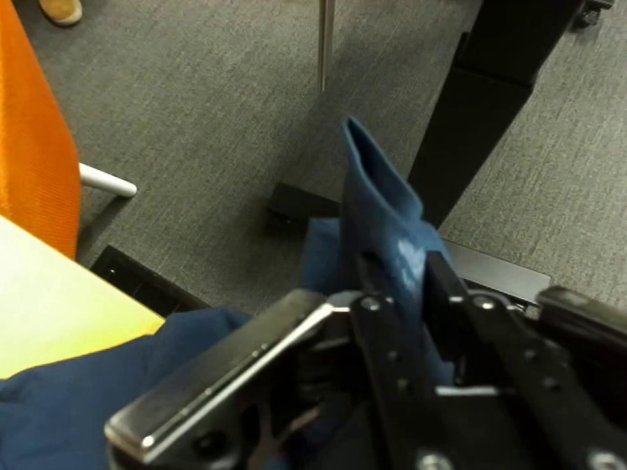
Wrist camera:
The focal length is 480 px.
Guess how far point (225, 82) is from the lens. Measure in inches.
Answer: Around 49.8 in
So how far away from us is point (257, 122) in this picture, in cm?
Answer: Around 121.8 cm
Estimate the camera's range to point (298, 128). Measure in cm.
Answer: Around 120.6 cm
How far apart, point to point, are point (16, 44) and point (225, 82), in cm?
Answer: Around 71.9 cm
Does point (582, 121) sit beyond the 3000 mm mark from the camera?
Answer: No
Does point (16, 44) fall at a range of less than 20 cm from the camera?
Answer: No
